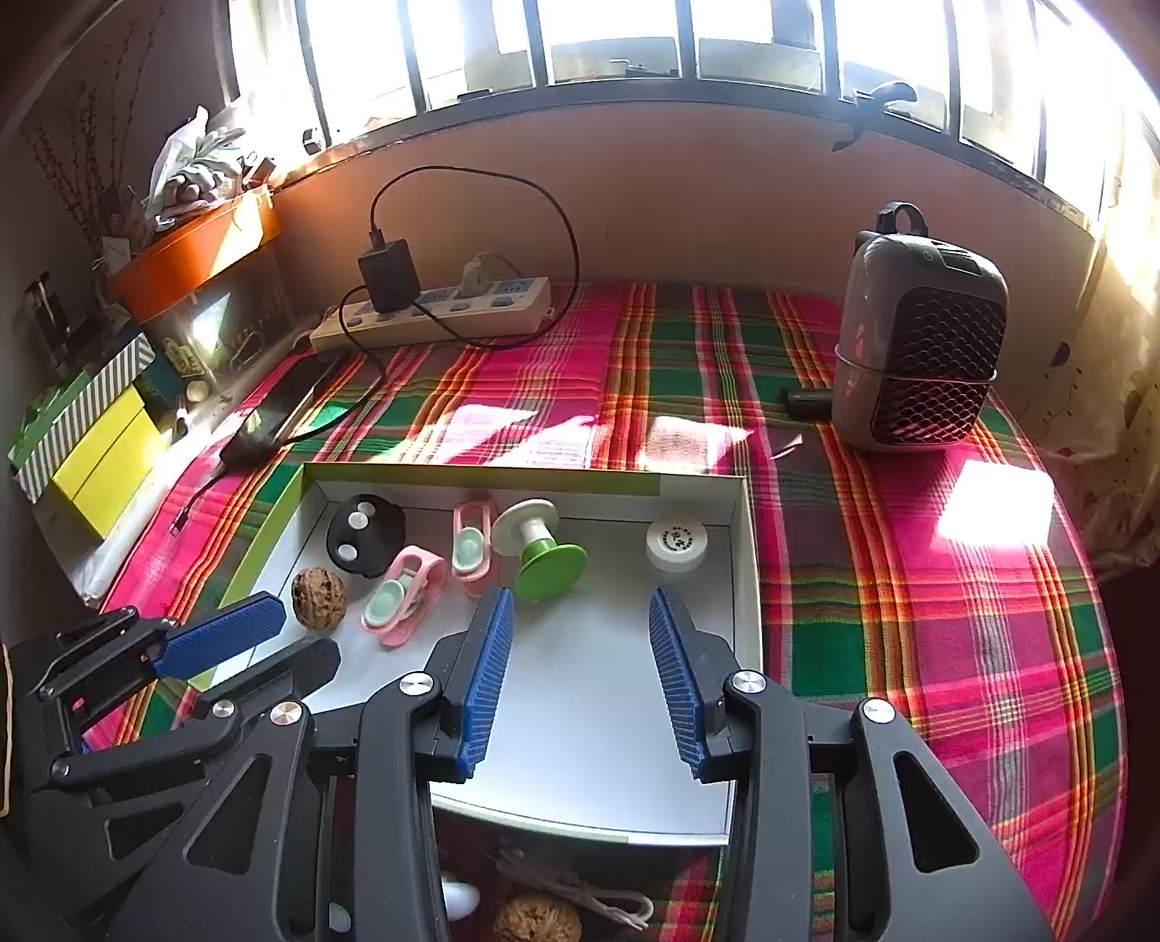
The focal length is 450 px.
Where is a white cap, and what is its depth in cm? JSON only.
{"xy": [674, 544], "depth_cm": 18.5}
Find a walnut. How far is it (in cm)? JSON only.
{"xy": [316, 590], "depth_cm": 17.9}
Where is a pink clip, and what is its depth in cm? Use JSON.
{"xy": [417, 577], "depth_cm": 18.6}
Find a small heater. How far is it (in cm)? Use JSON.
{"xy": [924, 319], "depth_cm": 16.3}
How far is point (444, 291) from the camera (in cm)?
41.1
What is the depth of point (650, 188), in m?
0.360
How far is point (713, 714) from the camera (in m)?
0.071
